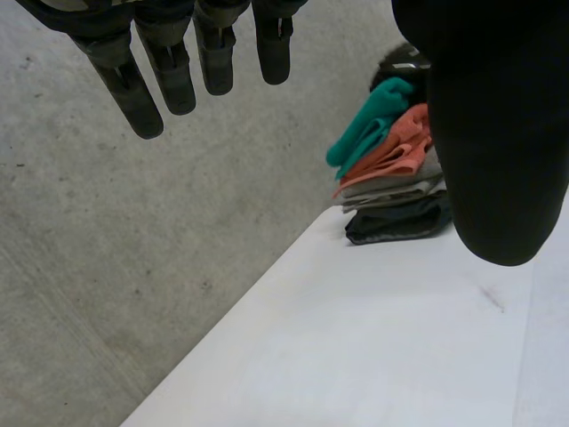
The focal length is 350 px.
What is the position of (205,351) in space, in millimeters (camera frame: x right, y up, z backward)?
(-142, -242, -621)

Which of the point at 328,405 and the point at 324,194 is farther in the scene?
the point at 324,194

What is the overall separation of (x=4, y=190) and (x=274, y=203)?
20.99 inches

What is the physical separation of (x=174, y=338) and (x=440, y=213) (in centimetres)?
51.1

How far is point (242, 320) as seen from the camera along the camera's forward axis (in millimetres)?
654

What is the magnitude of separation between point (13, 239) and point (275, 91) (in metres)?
0.692

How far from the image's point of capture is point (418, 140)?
1.793ft

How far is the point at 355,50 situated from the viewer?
128.1 cm

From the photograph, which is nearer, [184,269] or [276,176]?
[184,269]

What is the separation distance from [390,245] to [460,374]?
298mm

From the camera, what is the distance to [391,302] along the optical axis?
0.456 meters

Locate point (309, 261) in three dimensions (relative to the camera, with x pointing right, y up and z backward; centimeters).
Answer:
(5.0, -9.4, -72.1)

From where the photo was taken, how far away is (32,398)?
0.497 m

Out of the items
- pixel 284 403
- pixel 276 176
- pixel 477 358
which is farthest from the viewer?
pixel 276 176

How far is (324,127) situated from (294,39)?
0.281 metres

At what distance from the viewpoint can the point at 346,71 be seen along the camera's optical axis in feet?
3.985

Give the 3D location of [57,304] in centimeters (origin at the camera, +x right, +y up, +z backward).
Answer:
(-35.4, -13.7, -53.7)

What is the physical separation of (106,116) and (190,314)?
0.404 meters

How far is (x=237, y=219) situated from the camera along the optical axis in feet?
2.608

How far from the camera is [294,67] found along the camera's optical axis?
1032 millimetres

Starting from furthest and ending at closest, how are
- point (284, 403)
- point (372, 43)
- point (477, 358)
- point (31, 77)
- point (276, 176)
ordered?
point (372, 43), point (276, 176), point (31, 77), point (284, 403), point (477, 358)

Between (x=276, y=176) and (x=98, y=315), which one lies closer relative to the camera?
(x=98, y=315)

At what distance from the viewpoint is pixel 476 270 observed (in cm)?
42.3
